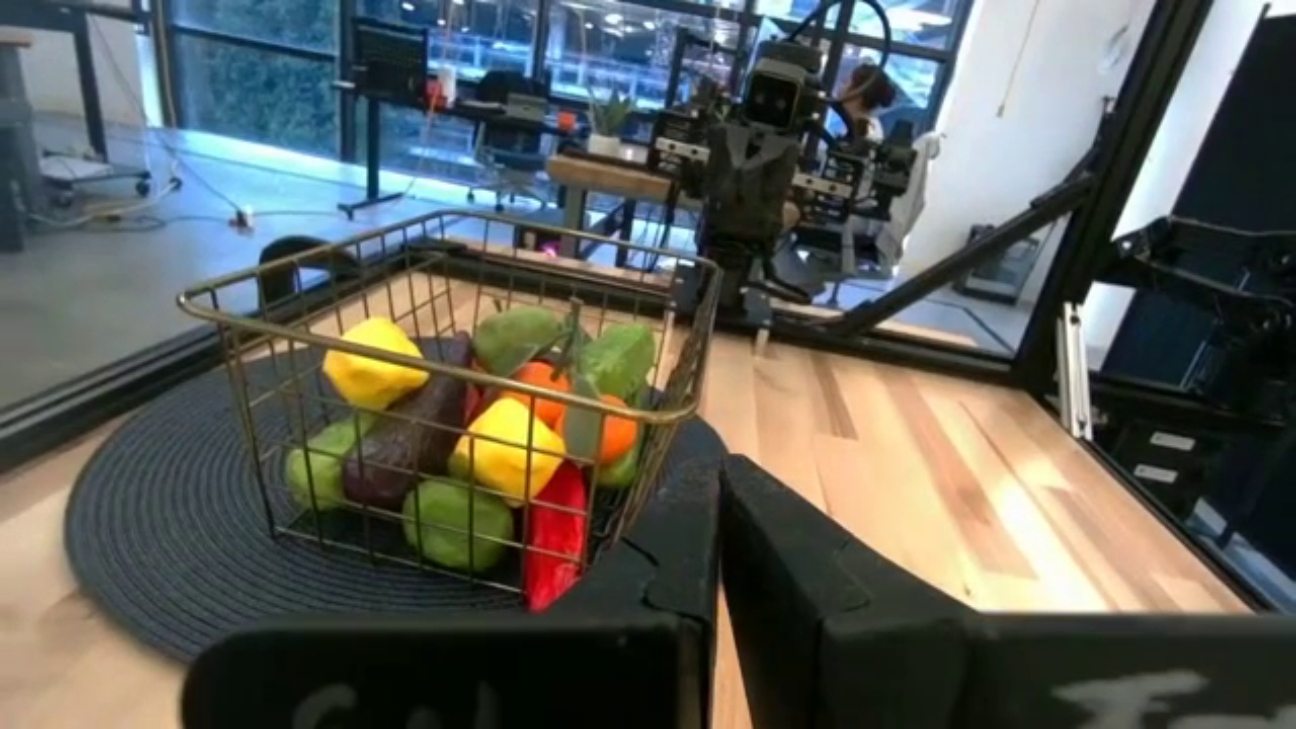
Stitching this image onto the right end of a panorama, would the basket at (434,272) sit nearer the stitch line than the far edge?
yes
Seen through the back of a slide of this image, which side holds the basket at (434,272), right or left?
right
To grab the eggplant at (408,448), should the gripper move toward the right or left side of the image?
left
